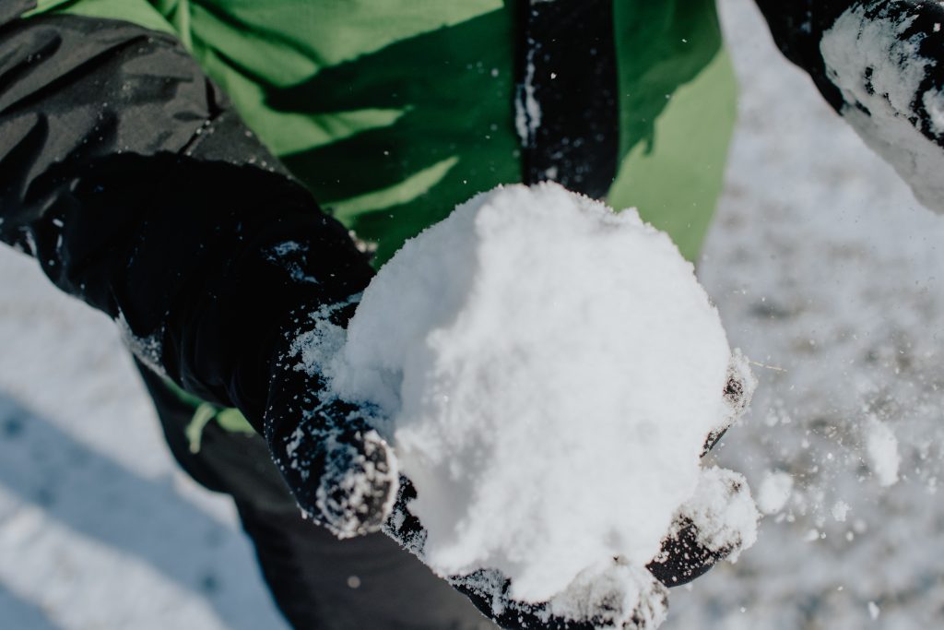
**Question:** Report the depth value at the black glove near (326, 433). (in centimeters) Digits only.
**Answer:** 42.4

**Question:** Can you tell how far the snow clump near (549, 392) is from the camera, in centimeters? Digits only.
**Answer:** 42.3

**Question:** Is the spot at pixel (660, 342) more than 30 cm from where the picture was taken? True or false?
**Answer:** True

**Question:** Is it the spot at pixel (537, 420) or the spot at pixel (35, 130) that's closer to the camera?
**Answer:** spot at pixel (537, 420)

**Question:** If I'm looking through this camera, how far away is the spot at pixel (557, 505), in centimeters? Digits only.
**Answer:** 42.8

**Question:** How far is the black glove near (326, 433) located from the snow clump near (549, 392), in centimeters? Digits only.
**Answer:** 9.4

**Question:** If you measured straight from the spot at pixel (35, 130) to the spot at pixel (557, 505) with a ruler, what would you get, in centimeters? Digits only.
**Answer:** 31.0

